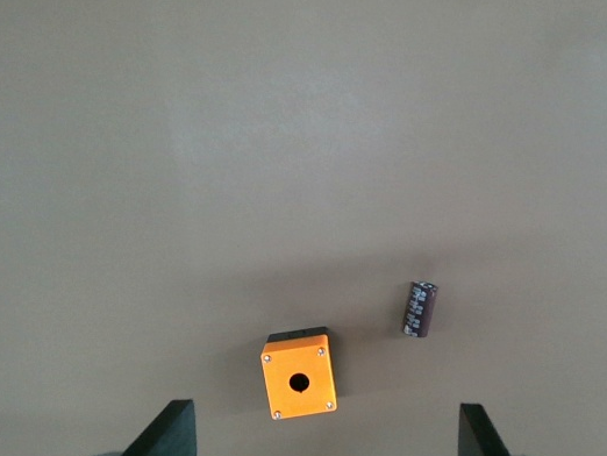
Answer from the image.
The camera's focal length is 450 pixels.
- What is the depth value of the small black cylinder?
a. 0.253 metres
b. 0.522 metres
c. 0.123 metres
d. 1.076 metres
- b.
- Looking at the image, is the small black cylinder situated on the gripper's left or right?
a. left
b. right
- b.
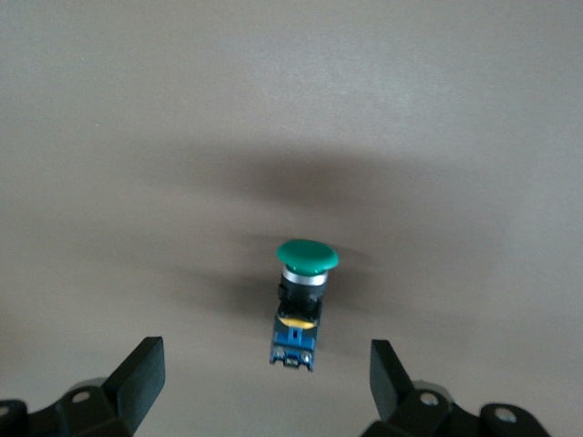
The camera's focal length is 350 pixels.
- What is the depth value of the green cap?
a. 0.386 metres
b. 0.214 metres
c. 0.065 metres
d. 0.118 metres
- b.
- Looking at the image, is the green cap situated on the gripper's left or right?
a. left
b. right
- b.
